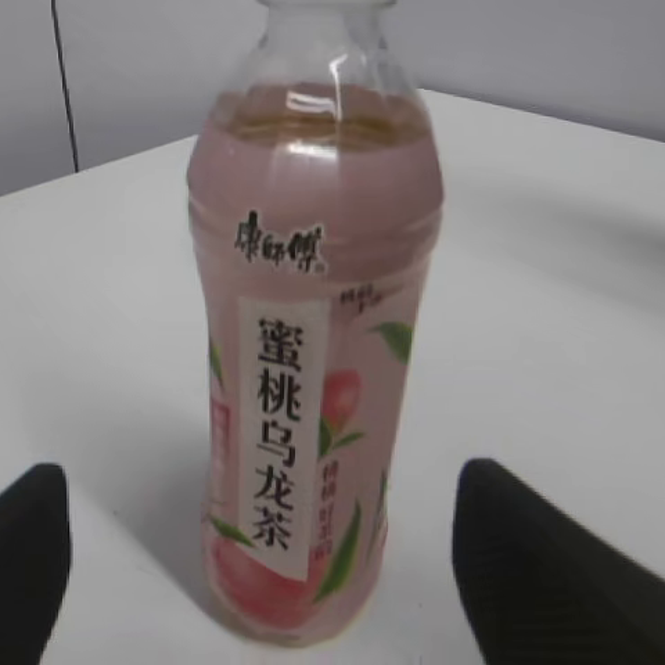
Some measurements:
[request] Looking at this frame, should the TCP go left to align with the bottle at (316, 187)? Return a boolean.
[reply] false
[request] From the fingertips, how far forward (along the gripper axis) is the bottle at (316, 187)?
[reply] 1.7 in
